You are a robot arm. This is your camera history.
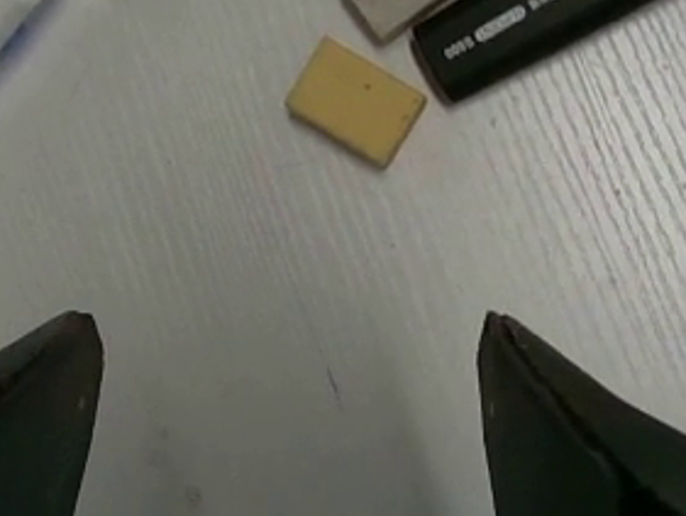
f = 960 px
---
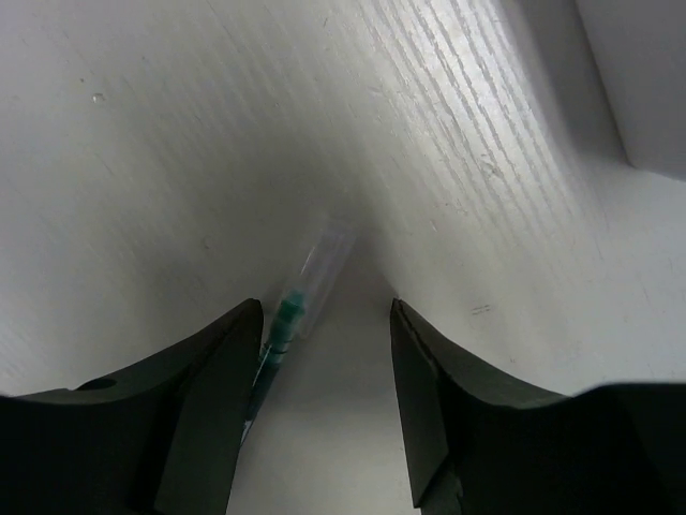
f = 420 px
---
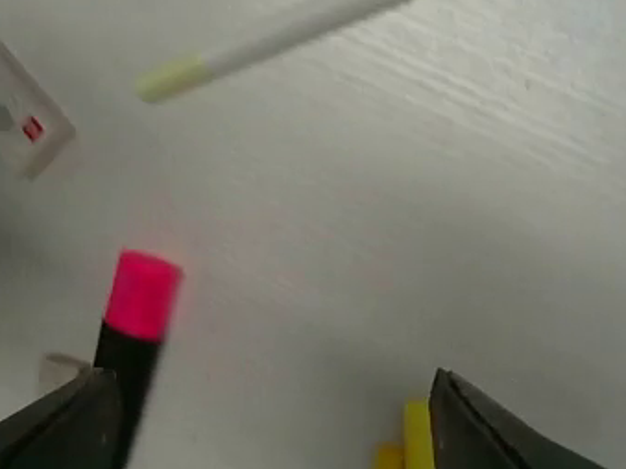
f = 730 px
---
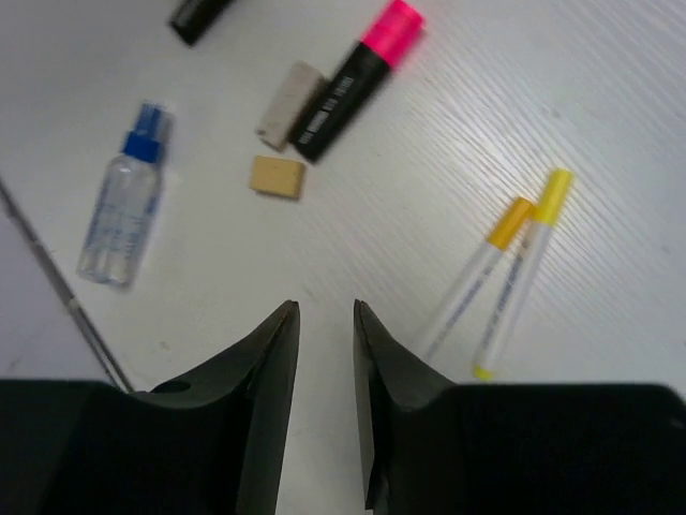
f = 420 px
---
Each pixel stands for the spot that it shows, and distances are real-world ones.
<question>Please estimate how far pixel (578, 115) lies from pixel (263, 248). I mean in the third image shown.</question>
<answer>The estimated distance from pixel (263, 248) to pixel (578, 115) is 134 millimeters.</answer>
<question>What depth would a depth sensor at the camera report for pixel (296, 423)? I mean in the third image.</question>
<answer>The scene depth at pixel (296, 423) is 313 millimeters.</answer>
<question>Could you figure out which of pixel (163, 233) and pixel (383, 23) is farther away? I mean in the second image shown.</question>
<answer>Of pixel (163, 233) and pixel (383, 23), the camera is farther from pixel (163, 233).</answer>
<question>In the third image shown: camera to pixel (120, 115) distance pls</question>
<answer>From where the picture was taken, pixel (120, 115) is about 316 millimeters away.</answer>
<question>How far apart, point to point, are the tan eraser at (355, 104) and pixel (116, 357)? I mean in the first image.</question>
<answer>The tan eraser at (355, 104) and pixel (116, 357) sit about 101 millimeters from each other.</answer>
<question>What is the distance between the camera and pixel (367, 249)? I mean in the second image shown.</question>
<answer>The estimated depth of pixel (367, 249) from the camera is 142 millimeters.</answer>
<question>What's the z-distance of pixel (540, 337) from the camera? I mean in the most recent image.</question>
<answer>Relative to the camera, pixel (540, 337) sits at a depth of 232 millimeters.</answer>
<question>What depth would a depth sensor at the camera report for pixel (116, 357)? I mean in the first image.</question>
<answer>The distance from the camera to pixel (116, 357) is 276 millimeters.</answer>
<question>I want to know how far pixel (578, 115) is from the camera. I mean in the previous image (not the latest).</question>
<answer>Pixel (578, 115) is at a depth of 275 millimeters.</answer>
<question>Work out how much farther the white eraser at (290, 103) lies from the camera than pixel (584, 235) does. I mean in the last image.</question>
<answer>Depth-wise, the white eraser at (290, 103) exceeds pixel (584, 235) by 39 millimeters.</answer>
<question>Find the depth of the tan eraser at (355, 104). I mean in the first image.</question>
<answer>The camera is separated from the tan eraser at (355, 104) by 255 millimeters.</answer>
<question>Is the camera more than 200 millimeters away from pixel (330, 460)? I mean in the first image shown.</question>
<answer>yes</answer>
